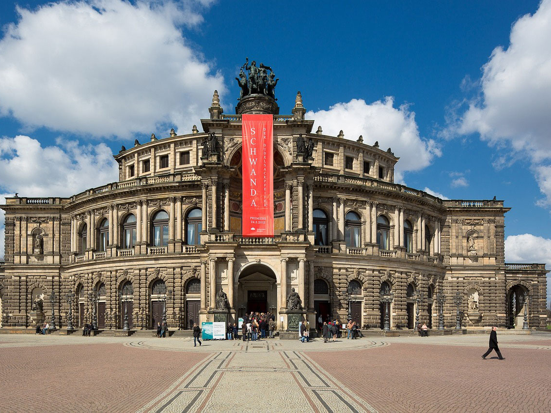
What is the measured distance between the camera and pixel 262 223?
49.8 metres

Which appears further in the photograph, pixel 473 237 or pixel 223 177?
pixel 473 237

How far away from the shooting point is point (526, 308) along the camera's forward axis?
221 feet

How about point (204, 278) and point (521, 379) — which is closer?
point (521, 379)

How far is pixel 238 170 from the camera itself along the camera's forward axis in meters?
54.3

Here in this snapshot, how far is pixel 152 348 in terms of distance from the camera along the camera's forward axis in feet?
116

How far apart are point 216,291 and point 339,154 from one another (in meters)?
24.0

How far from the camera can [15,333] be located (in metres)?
59.4

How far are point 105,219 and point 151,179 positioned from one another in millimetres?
7975

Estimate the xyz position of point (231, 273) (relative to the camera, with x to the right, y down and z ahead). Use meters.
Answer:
(-3.92, 5.94, 47.89)

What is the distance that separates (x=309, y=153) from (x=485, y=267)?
2918 centimetres

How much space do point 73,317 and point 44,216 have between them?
1336 cm

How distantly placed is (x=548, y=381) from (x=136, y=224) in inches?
1846

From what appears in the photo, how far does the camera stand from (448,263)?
66.3 m

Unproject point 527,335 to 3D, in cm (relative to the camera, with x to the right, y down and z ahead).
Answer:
(2537, 1300, 5474)

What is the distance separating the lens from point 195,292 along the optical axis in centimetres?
5611

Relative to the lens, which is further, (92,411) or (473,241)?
(473,241)

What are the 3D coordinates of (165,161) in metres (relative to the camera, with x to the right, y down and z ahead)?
(-13.21, -5.44, 64.83)

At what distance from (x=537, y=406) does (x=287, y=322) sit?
3141 cm

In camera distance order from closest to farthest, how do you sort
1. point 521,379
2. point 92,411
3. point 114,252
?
point 92,411 → point 521,379 → point 114,252

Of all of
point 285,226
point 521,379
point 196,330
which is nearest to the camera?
point 521,379

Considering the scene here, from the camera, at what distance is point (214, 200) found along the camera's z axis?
50118mm

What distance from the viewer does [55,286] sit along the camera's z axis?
65467 millimetres
